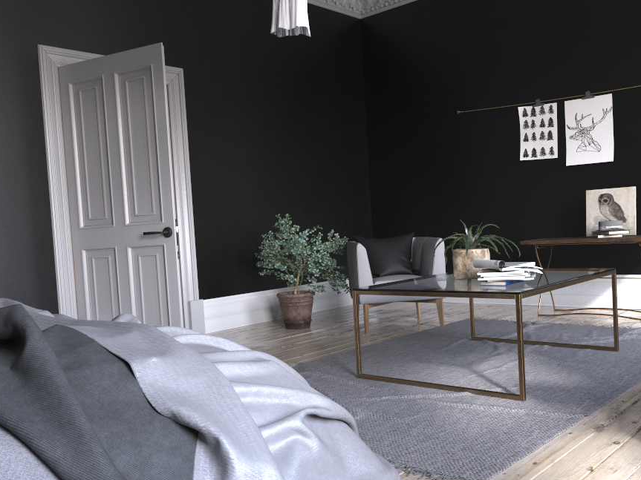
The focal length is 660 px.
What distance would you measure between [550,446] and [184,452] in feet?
6.09

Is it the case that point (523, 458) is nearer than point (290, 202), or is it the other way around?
point (523, 458)

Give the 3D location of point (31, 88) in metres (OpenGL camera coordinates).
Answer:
(-2.26, 1.19, -5.17)

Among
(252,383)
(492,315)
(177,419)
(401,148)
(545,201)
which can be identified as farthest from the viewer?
(401,148)

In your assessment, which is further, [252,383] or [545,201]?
[545,201]

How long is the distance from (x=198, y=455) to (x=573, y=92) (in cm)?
624

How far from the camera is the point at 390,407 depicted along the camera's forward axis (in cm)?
337

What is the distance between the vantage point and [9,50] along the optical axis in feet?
16.6

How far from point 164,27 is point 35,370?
5.36 meters

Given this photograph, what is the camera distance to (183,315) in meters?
6.19

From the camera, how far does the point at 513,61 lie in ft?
23.0

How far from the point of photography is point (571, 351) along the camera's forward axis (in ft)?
14.8

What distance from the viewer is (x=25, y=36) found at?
16.9ft

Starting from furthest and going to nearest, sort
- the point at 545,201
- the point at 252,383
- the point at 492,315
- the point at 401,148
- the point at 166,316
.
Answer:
the point at 401,148, the point at 545,201, the point at 492,315, the point at 166,316, the point at 252,383

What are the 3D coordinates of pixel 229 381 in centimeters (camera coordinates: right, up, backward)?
(-21, -33, -152)

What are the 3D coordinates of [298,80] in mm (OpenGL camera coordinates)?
(-251, 1788, -7444)

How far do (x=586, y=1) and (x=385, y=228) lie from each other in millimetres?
3278

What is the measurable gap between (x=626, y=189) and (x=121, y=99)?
446cm

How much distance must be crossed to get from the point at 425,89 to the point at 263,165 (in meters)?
2.19

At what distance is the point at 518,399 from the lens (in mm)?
3367

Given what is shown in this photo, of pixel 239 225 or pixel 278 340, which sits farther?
pixel 239 225

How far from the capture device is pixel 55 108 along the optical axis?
5300mm

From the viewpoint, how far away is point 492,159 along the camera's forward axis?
7232mm
